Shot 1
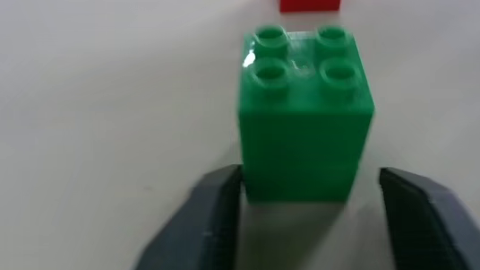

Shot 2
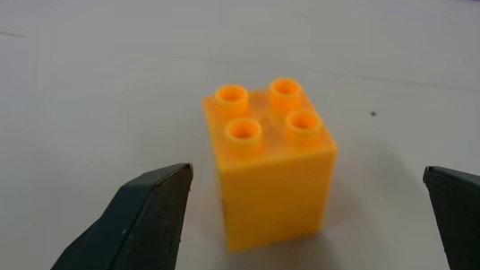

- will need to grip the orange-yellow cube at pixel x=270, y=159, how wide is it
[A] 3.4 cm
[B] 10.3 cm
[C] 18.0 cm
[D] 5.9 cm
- A
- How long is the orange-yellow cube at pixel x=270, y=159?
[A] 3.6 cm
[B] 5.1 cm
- B
